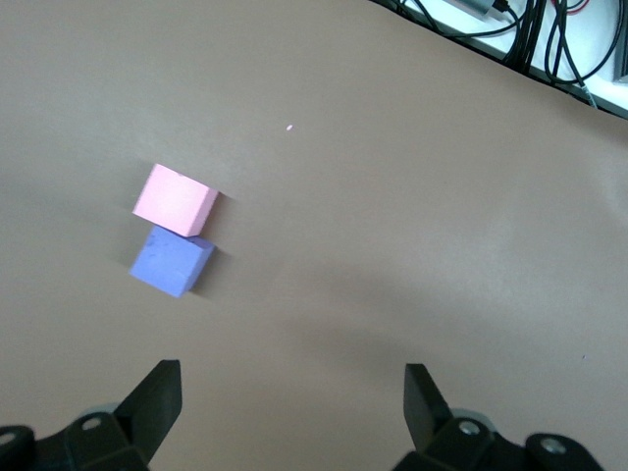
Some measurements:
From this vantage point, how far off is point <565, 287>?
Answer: about 0.512 m
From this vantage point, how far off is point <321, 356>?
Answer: about 0.491 m
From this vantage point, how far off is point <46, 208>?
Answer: about 0.456 m
